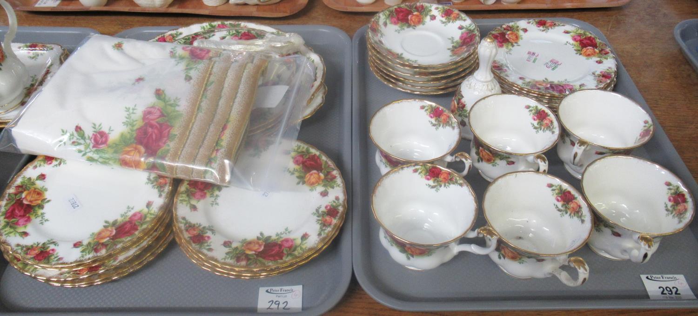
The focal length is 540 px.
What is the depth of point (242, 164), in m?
0.527
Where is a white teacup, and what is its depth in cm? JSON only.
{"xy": [426, 215], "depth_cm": 54.0}
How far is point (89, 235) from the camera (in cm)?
50.3
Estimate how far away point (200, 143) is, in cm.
51.0
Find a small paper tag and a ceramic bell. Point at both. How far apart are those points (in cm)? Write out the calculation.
Small paper tag: at (280, 299), depth: about 49.0 cm
Ceramic bell: at (476, 86), depth: about 59.0 cm
Offset across the image: about 29.1 cm
Depth offset = 59.0 - 49.0 = 10.0 cm
Straight-line distance = sqrt(offset across the image^2 + depth offset^2) = sqrt(29.1^2 + 10.0^2) = 30.8 cm
